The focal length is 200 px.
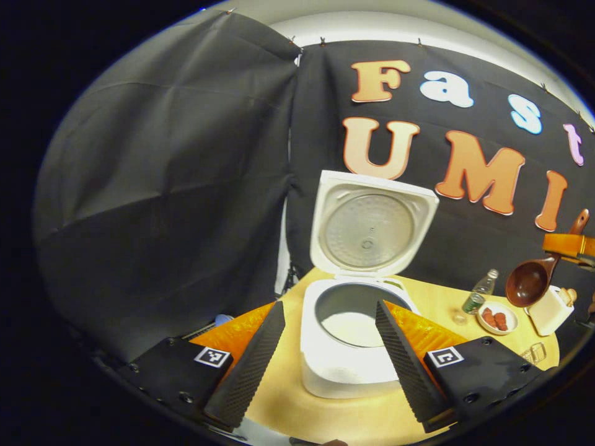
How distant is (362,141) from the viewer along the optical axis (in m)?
0.817

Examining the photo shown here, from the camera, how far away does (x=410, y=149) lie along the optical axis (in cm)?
67.6

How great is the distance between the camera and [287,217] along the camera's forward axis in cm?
119.9

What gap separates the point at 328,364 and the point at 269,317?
0.641 ft

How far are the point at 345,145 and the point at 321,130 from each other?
176mm

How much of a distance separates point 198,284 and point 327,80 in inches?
51.95

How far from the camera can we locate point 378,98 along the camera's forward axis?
69.4cm

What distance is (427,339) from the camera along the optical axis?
0.232 ft

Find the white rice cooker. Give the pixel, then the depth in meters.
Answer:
(344, 365), 0.211 meters

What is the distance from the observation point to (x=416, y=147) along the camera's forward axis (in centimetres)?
65.7

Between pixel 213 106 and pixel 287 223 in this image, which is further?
pixel 287 223

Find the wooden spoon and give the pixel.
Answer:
(530,282)

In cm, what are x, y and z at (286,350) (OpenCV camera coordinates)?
(-4.3, 35.5, 39.4)

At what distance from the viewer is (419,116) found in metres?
0.603

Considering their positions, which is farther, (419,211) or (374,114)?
(374,114)

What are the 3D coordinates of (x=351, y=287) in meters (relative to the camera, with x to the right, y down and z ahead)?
(0.128, 0.178, 0.445)

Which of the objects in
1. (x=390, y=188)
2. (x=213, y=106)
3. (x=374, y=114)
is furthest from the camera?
(x=374, y=114)

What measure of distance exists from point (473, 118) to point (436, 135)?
217 millimetres

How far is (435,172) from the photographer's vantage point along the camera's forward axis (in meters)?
0.630
